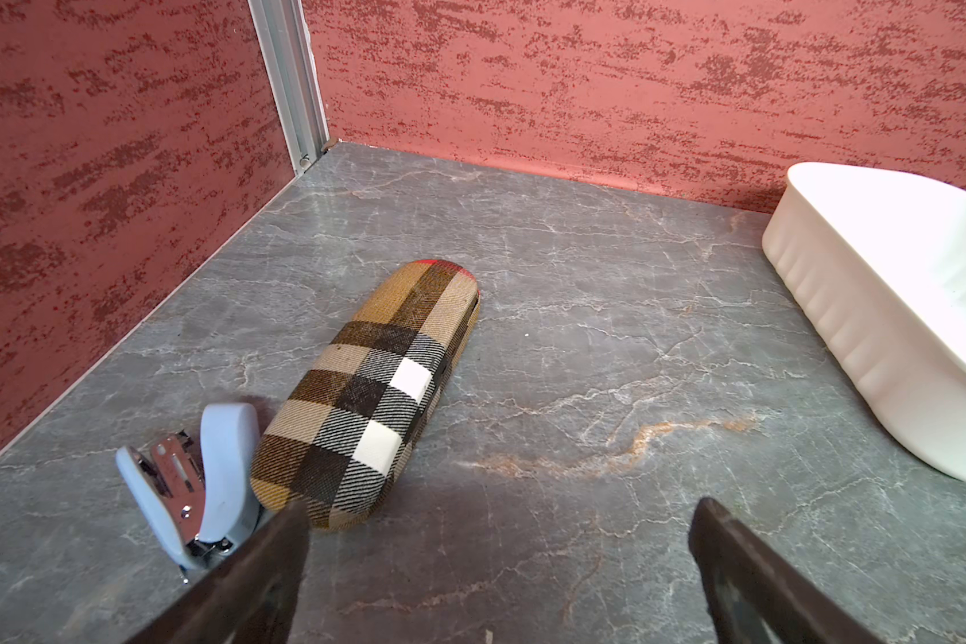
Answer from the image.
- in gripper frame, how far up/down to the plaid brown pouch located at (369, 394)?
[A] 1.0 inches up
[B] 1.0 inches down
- B
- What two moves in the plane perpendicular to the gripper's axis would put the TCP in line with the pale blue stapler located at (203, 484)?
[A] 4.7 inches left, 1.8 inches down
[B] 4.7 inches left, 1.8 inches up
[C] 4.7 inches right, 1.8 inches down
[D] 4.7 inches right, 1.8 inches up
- A
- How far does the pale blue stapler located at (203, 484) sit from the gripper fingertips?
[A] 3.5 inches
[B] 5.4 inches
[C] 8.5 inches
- B
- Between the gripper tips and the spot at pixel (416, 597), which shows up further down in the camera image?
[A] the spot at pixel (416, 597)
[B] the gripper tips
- A
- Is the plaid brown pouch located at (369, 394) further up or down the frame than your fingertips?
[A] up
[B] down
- A
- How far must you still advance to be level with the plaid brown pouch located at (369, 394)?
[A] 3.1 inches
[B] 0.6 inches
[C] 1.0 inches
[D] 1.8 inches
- A
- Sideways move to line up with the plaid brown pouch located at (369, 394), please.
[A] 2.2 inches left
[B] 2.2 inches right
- A
